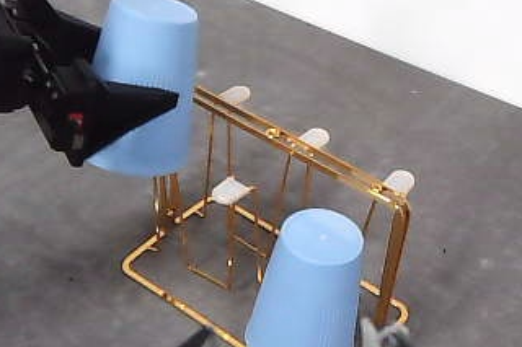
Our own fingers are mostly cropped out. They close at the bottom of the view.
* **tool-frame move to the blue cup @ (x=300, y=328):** Left: 2 mm, then down: 187 mm, then forward: 317 mm
